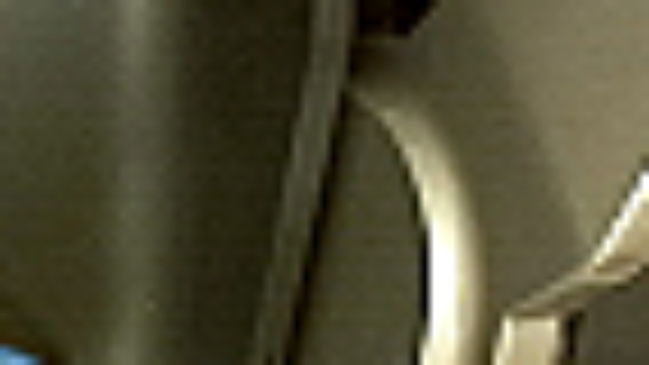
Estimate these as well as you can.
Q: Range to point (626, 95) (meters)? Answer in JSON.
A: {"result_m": 0.168}
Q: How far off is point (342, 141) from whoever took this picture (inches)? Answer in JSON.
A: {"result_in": 8.3}
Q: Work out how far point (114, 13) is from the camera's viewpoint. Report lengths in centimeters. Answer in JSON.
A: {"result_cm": 21.8}
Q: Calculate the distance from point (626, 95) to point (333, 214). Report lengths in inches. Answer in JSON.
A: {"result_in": 2.9}
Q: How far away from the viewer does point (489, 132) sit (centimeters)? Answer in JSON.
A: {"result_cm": 18.6}
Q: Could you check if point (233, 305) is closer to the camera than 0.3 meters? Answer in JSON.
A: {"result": true}
